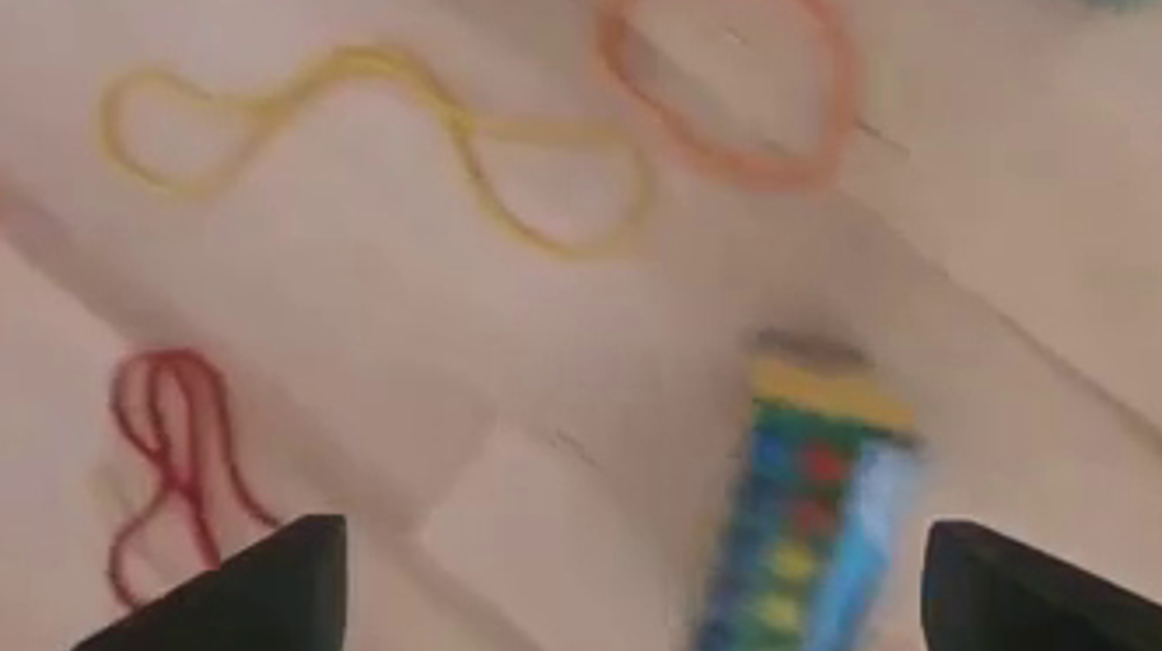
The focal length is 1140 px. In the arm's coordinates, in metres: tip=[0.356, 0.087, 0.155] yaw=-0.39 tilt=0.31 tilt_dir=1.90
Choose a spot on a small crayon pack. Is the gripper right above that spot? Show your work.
Small crayon pack: pixel (785, 603)
Where the gripper would land: (737, 359)
Gap right in the picture ≈ 0.013 m
Gap up in the picture ≈ -0.029 m
Picture right, in the arm's axes = (cos(yaw), sin(yaw)) = (cos(-0.39), sin(-0.39)) = (0.925, -0.380)
Picture up, in the arm's axes = (-sin(yaw), cos(yaw)) = (0.380, 0.925)
Move = gap right × picture right + gap up × picture up = 0.013 × (0.925, -0.380) + (-0.029) × (0.380, 0.925) = (0.001, -0.032) m
Target = tip + move = (0.356, 0.087) + (0.001, -0.032) = (0.357, 0.055) m
Distance to move = √(0.001² + (-0.032)²) = 0.032 m
Lined up (within 0.02 m)? 0.032 ≥ 0.02, so no
